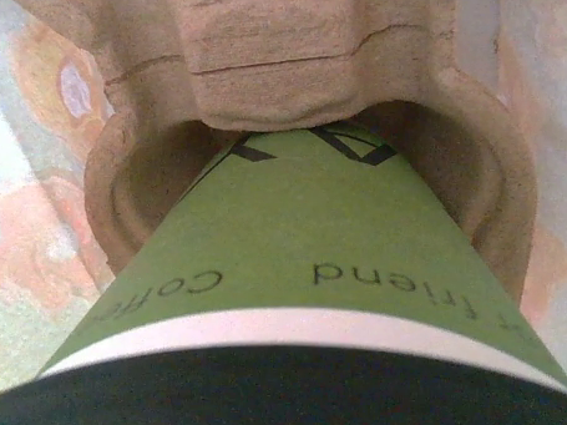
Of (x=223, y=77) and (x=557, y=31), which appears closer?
(x=223, y=77)

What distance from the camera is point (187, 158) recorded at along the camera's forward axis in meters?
0.147

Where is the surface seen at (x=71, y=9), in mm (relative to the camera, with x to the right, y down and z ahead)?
(-42, -41, 98)

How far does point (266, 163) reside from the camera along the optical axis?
99mm

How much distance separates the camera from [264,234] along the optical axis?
0.241 ft

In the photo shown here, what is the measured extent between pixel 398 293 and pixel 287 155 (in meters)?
0.048

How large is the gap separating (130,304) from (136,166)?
6.9 centimetres

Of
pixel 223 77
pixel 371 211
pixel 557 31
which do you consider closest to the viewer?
pixel 371 211

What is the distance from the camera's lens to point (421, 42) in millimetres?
103

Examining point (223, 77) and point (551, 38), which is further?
point (551, 38)

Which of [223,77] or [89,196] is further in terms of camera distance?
[89,196]

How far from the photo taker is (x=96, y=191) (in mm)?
126

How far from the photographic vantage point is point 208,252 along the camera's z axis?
7.2 cm

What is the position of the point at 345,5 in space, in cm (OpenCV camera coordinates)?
(1.2, -4.0, 9.4)

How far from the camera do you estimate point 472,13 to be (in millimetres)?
124

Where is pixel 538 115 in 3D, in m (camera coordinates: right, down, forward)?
(0.073, -0.028, 0.139)

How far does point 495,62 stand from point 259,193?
84 mm

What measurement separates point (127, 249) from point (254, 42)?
0.071 meters

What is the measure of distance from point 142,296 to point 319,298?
0.97 inches

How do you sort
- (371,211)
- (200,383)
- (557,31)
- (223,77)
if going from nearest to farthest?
(200,383) < (371,211) < (223,77) < (557,31)

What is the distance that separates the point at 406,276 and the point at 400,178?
0.133 feet

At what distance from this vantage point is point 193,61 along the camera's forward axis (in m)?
0.102

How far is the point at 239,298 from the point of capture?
0.196 ft
